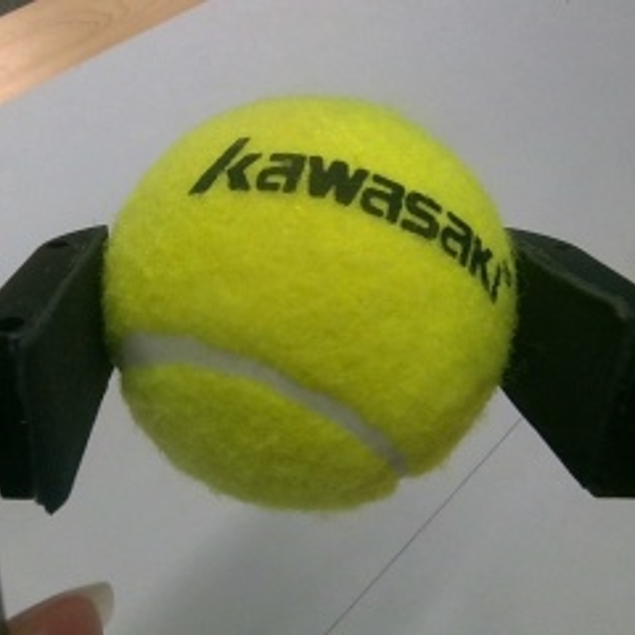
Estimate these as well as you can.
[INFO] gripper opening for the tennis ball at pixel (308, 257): 7 centimetres
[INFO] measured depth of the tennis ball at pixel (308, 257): 8 centimetres
